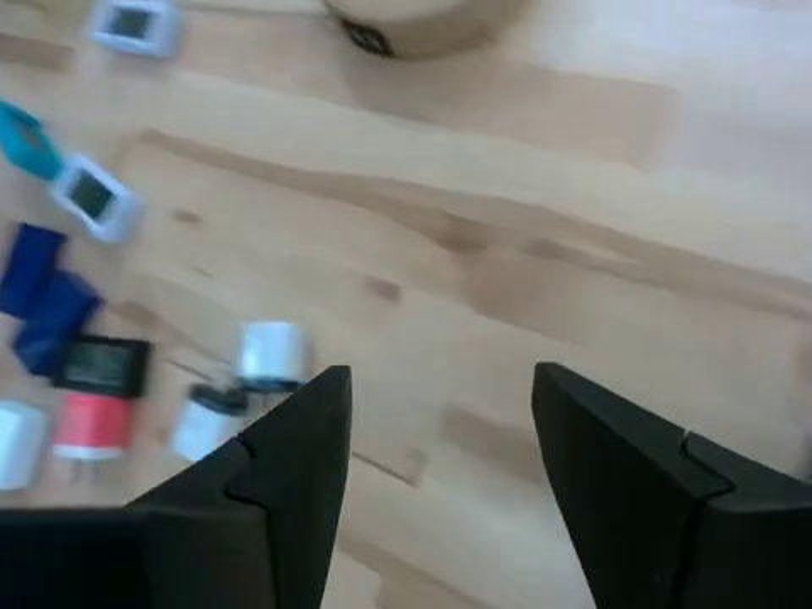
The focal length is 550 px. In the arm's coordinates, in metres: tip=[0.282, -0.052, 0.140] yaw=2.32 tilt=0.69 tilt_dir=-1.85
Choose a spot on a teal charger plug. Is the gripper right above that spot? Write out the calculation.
Teal charger plug: pixel (17, 129)
Where the gripper would land: (559, 414)
Offset right in the picture: about -0.334 m
Offset up in the picture: about 0.187 m
Picture right, in the arm's axes = (cos(yaw), sin(yaw)) = (cos(2.32), sin(2.32)) = (-0.681, 0.732)
Picture up, in the arm's axes = (-sin(yaw), cos(yaw)) = (-0.732, -0.681)
Move = offset right * picture right + offset up * picture up = -0.334 * (-0.681, 0.732) + 0.187 * (-0.732, -0.681) = (0.091, -0.372) m
Goal = tip + move = (0.282, -0.052) + (0.091, -0.372) = (0.373, -0.424) m
Length of the move = sqrt(0.091^2 + (-0.372)^2) = 0.383 m
Lined up (within 0.02 m)? 0.383 >= 0.02, so no
